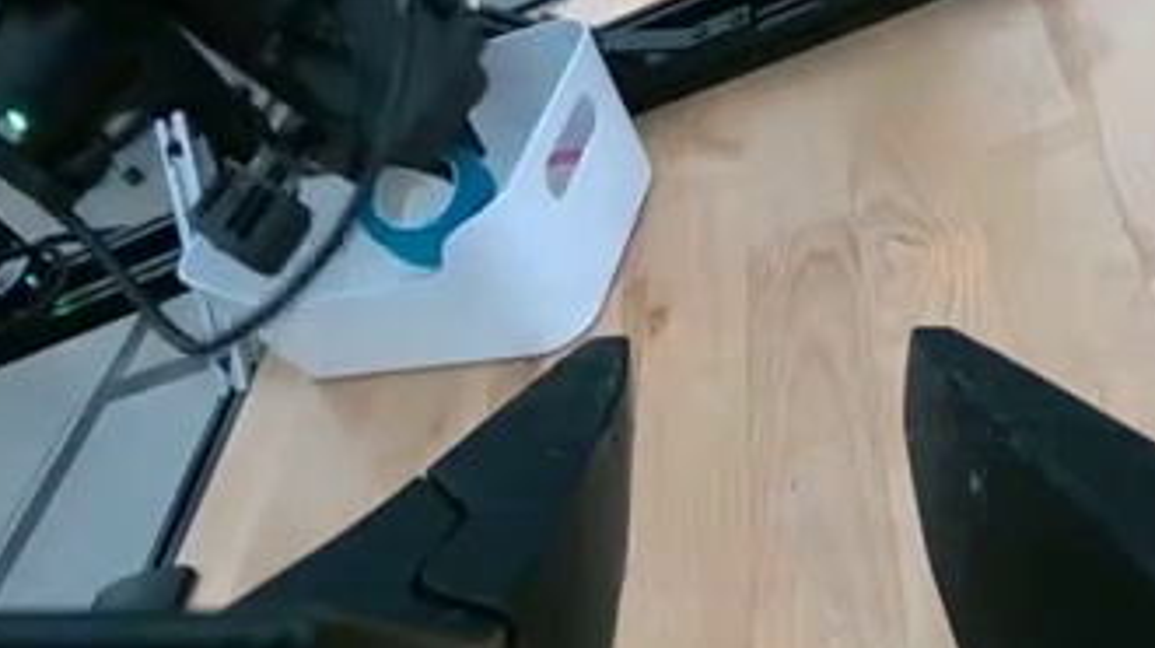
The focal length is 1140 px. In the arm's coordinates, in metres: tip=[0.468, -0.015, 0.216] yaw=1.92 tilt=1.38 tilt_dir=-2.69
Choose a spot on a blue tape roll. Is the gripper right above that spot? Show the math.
Blue tape roll: at (414, 243)
Where the gripper would land: below the picture
Gap right in the picture ≈ -0.199 m
Gap up in the picture ≈ 0.313 m
Picture right, in the arm's axes = (cos(yaw), sin(yaw)) = (cos(1.92), sin(1.92)) = (-0.342, 0.940)
Picture up, in the arm's axes = (-sin(yaw), cos(yaw)) = (-0.940, -0.342)
Move = gap right · picture right + gap up · picture up = -0.199 · (-0.342, 0.940) + 0.313 · (-0.940, -0.342) = (-0.226, -0.294) m
New position = tip + move = (0.468, -0.015) + (-0.226, -0.294) = (0.242, -0.309) m
Distance to move = √((-0.226)² + (-0.294)²) = 0.371 m
Lined up (within 0.02 m)? 0.371 ≥ 0.02, so no
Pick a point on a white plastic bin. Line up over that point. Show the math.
White plastic bin: at (390, 316)
Where the gripper would land: below the picture
Gap right in the picture ≈ -0.220 m
Gap up in the picture ≈ 0.295 m
Picture right, in the arm's axes = (cos(yaw), sin(yaw)) = (cos(1.92), sin(1.92)) = (-0.342, 0.940)
Picture up, in the arm's axes = (-sin(yaw), cos(yaw)) = (-0.940, -0.342)
Move = gap right · picture right + gap up · picture up = -0.220 · (-0.342, 0.940) + 0.295 · (-0.940, -0.342) = (-0.202, -0.308) m
New position = tip + move = (0.468, -0.015) + (-0.202, -0.308) = (0.266, -0.323) m
Distance to move = √((-0.202)² + (-0.308)²) = 0.368 m
Lined up before the move (within 0.02 m)? 0.368 ≥ 0.02, so no
